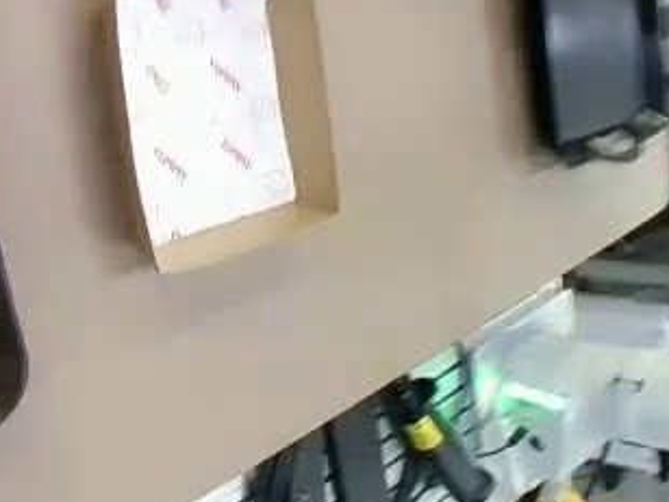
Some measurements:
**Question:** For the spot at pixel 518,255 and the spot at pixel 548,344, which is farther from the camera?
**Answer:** spot at pixel 548,344

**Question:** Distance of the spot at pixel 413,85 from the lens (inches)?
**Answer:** 21.5

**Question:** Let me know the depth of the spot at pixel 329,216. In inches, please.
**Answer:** 17.8

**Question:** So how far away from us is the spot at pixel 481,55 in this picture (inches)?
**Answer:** 23.7

